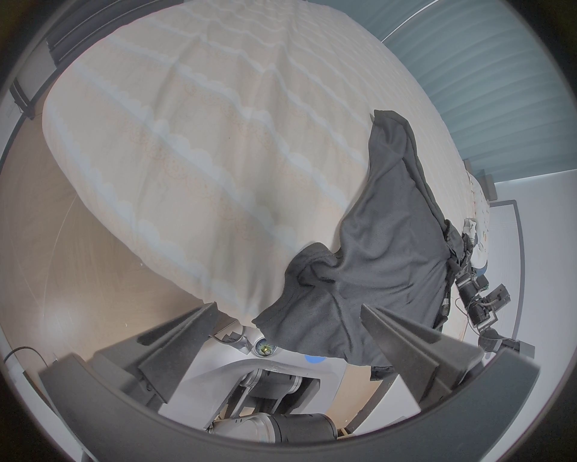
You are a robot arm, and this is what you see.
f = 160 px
Need the camera-distance difference: pixel 418,219 minus pixel 215,209. Round it. Answer: 13cm
Need the camera-distance difference: pixel 418,229 minus pixel 190,106. Round it. Answer: 13cm
Checking: how far is pixel 360,114 from my camera right now? Round it. Answer: 21cm
In this photo, does pixel 406,232 lie less than 50cm from the point the shot was taken from? Answer yes or no. Answer: yes
What's the spatial distance between pixel 418,229 and pixel 360,114? Round it. Answer: 23cm
Given 10cm, is pixel 369,166 nearer the camera than that? Answer yes or no. Answer: no
